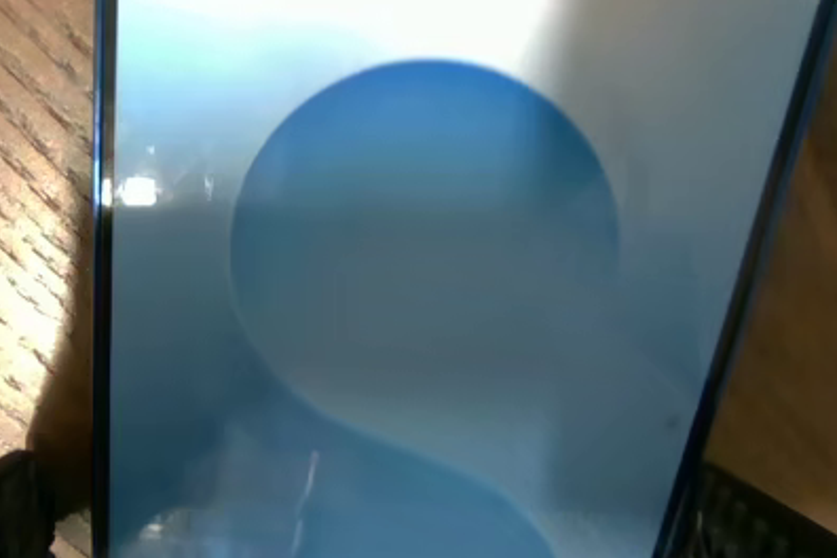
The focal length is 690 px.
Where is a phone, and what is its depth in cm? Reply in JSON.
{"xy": [459, 70], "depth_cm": 7.9}
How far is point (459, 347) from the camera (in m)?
0.09
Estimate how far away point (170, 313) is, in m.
0.09
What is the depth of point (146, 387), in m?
0.09
